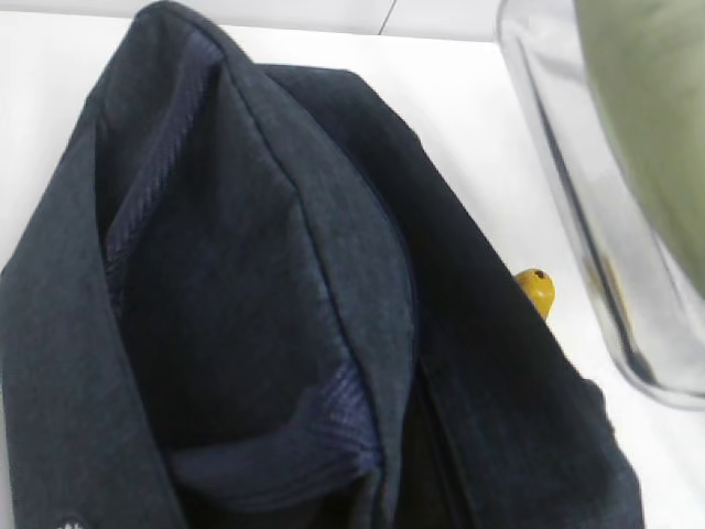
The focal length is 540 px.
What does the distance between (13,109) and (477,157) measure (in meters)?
0.400

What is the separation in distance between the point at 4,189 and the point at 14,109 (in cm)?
6.7

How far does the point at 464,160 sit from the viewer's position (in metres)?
0.542

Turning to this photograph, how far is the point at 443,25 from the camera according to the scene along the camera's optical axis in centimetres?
61.7

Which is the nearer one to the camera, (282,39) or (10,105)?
(10,105)

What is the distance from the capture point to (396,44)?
598 mm

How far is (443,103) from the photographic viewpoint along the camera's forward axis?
577mm

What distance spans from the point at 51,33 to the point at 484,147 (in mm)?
398

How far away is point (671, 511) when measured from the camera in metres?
0.408

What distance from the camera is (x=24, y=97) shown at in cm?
38.2

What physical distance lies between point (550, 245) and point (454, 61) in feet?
0.806

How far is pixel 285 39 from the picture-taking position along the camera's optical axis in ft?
1.744

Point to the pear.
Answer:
[535, 290]

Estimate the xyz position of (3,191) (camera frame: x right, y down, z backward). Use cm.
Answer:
(-21.8, -3.5, -34.3)

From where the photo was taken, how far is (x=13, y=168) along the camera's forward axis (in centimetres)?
35.2

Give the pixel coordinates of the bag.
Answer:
[275, 276]

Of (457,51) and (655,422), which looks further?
(457,51)

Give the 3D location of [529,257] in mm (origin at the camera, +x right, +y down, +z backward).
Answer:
(162, 10, -498)
